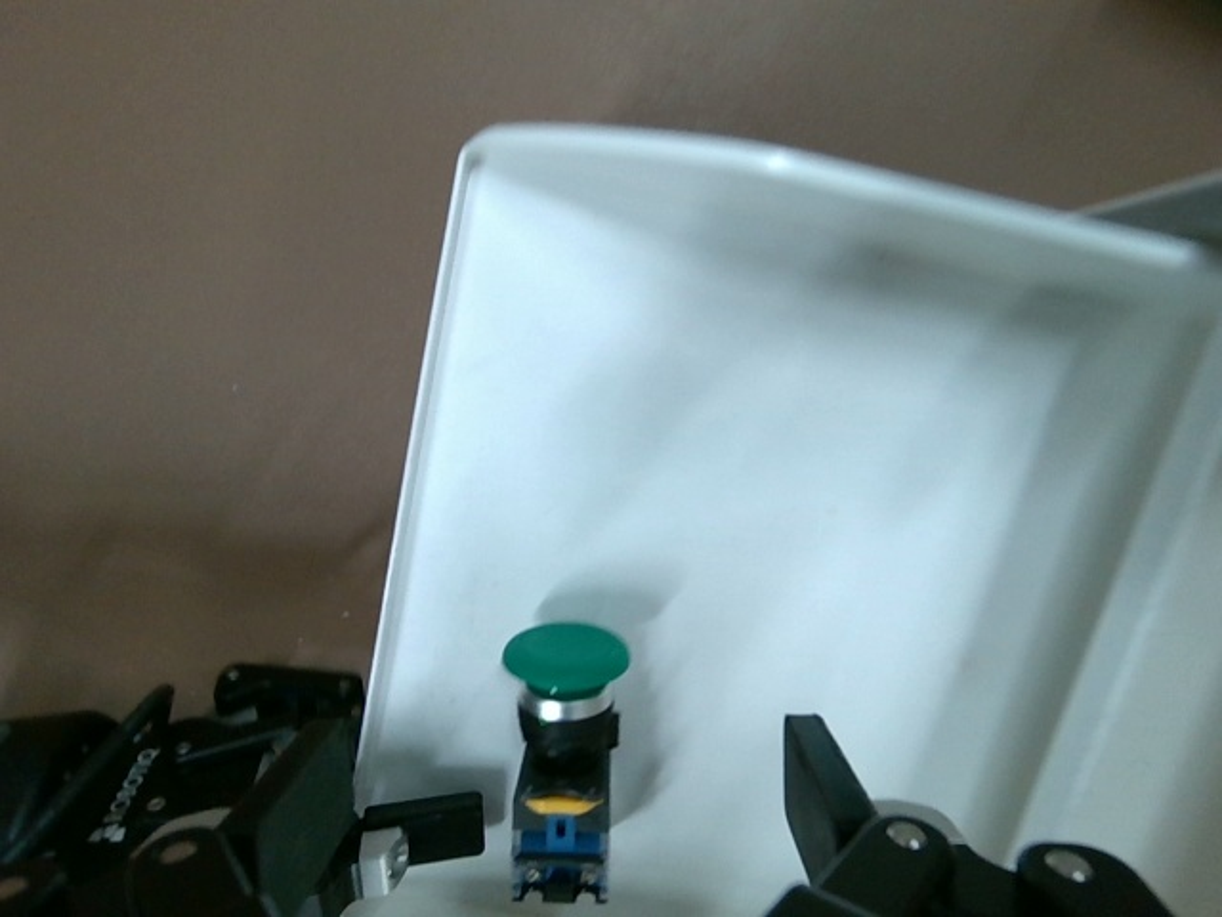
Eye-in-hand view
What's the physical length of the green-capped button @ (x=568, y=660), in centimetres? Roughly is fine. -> 4
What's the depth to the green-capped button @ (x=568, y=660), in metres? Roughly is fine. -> 0.22
